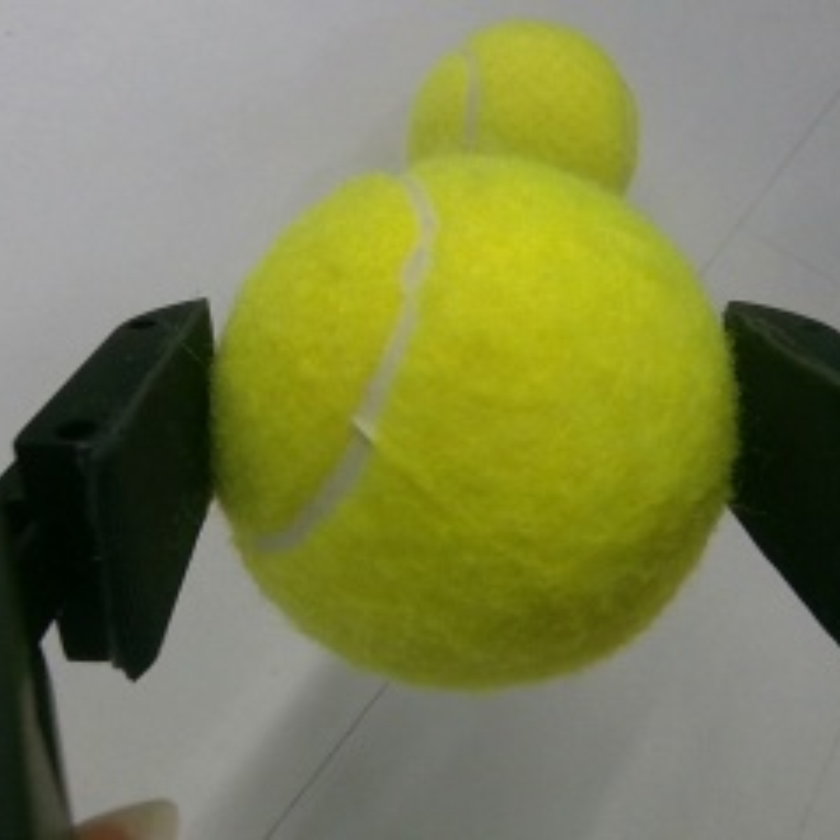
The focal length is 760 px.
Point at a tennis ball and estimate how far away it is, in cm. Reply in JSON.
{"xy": [474, 386], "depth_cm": 8.0}
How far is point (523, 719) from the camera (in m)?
0.174
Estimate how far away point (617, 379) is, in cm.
8.3
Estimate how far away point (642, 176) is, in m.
0.276
